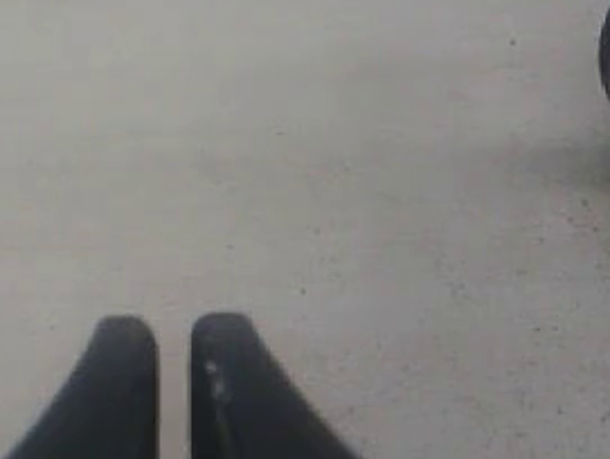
### Could you check which is nearer to the camera, point (x=523, y=28) or point (x=599, y=376)?
point (x=599, y=376)

### Depth estimate for point (x=444, y=41), please.
around 53.1 centimeters

### Under 20 centimeters from the camera, point (x=473, y=122)?
nope

### Depth difference? point (x=257, y=16) vs. point (x=390, y=343).
around 17.7 centimeters

### I'd like the distance from the camera to point (x=73, y=210).
around 42.6 centimeters

### So how far is point (x=73, y=210) from point (x=444, y=41)?
around 20.5 centimeters

### How far is point (x=523, y=28) to point (x=257, y=16)?
around 12.7 centimeters

